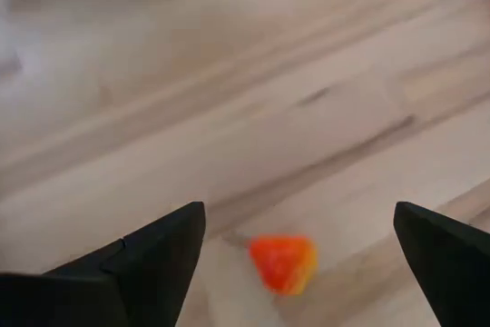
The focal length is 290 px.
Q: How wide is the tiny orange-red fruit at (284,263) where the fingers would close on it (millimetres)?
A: about 31 mm
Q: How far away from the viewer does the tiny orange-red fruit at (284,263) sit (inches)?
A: about 5.4 in
